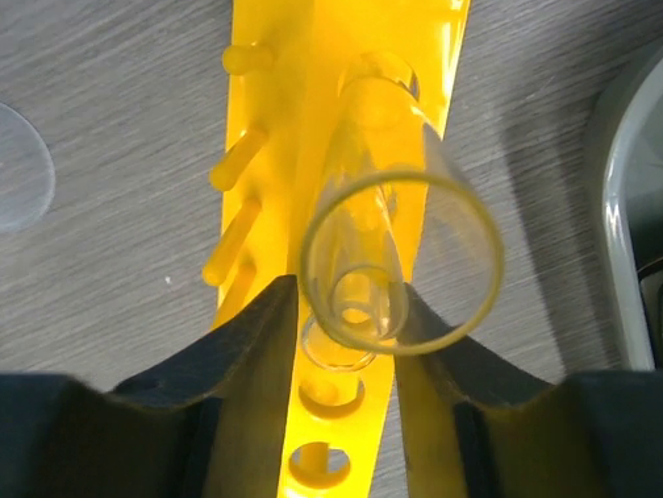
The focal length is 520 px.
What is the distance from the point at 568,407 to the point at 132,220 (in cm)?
23.7

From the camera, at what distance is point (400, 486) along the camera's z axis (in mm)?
307

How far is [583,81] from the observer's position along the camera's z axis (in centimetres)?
21.3

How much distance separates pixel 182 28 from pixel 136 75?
2.9 cm

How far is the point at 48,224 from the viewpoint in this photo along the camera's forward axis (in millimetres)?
248

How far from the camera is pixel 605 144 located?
0.549 ft

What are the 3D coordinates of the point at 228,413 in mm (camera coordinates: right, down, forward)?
(-14, 22, 71)

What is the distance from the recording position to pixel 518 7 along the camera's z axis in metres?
0.203

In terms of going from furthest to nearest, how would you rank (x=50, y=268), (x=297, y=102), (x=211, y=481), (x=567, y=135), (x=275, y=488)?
(x=50, y=268), (x=567, y=135), (x=297, y=102), (x=275, y=488), (x=211, y=481)

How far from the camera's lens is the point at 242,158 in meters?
0.184

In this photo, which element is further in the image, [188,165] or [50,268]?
[50,268]

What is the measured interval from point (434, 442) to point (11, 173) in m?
0.237

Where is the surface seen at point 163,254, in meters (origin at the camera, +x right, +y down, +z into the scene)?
(-0.081, 0.003, 0.252)

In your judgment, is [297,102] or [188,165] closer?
[297,102]

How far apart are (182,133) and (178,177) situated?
0.020 metres

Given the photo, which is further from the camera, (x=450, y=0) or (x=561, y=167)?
(x=561, y=167)

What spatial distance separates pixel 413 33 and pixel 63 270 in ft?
0.695

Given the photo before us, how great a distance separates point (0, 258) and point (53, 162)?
0.196 feet

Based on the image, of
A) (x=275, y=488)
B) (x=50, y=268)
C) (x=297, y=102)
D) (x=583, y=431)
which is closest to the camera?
(x=583, y=431)

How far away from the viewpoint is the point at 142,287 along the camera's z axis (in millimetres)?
260

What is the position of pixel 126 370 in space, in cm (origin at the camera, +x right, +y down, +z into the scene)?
(-10.9, 6.5, 28.0)

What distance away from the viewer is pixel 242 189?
0.219 meters

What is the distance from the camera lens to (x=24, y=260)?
0.256 meters
